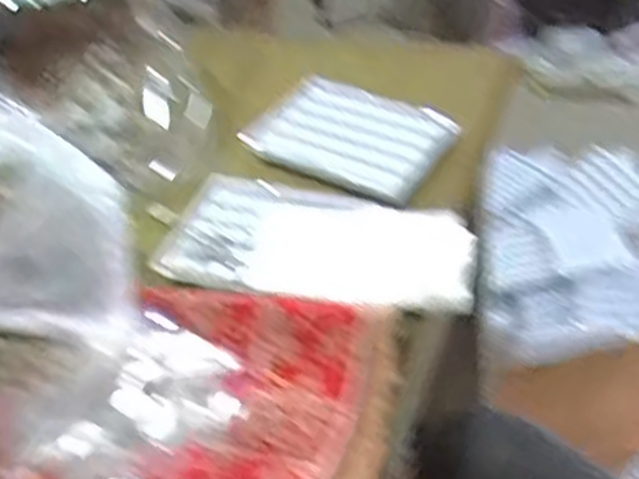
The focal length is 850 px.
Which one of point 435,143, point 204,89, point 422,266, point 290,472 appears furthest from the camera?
point 204,89

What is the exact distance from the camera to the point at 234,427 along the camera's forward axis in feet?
1.513

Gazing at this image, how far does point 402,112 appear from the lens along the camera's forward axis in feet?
2.089

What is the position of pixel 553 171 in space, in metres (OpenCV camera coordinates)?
(0.305, -0.088, 1.102)

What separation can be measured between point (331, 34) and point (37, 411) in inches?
69.42

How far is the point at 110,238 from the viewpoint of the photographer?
0.496 metres

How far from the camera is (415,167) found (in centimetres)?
60.4

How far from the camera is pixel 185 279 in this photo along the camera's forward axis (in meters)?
0.559

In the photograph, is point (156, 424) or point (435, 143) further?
point (435, 143)

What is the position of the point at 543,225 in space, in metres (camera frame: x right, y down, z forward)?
(0.276, -0.018, 1.041)

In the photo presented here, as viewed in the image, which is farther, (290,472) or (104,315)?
(104,315)

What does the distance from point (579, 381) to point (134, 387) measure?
0.766 metres

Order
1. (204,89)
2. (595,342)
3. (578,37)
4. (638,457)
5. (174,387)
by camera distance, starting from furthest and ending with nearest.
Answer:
(578,37), (638,457), (595,342), (204,89), (174,387)

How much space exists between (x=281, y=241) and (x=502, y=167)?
0.610 meters

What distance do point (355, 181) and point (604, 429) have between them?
713 mm

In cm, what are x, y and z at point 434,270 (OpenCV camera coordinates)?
(7.1, 1.9, 52.9)

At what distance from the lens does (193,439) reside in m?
0.459

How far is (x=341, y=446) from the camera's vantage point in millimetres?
441

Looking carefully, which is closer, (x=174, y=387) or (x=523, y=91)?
(x=174, y=387)

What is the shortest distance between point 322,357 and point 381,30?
1730 millimetres

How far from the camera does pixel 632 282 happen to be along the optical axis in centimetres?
98.6

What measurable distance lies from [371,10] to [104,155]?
1524 mm

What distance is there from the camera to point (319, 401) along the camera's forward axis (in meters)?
0.464
